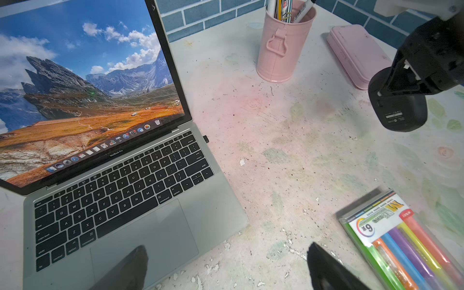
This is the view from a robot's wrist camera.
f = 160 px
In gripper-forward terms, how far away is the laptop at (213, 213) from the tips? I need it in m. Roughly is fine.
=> 0.12 m
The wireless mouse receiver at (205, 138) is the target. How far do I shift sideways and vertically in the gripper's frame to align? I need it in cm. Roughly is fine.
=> left 4 cm, then down 3 cm
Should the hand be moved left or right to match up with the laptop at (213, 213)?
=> left
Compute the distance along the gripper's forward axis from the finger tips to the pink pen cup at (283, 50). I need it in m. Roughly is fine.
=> 0.31 m
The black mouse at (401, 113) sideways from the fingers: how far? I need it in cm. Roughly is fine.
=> right 24 cm
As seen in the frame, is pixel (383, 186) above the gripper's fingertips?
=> yes
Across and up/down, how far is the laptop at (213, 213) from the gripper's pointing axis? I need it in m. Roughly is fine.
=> left 0.02 m, then down 0.10 m
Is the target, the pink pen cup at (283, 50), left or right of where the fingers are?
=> right
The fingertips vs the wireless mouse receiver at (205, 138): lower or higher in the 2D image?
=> lower
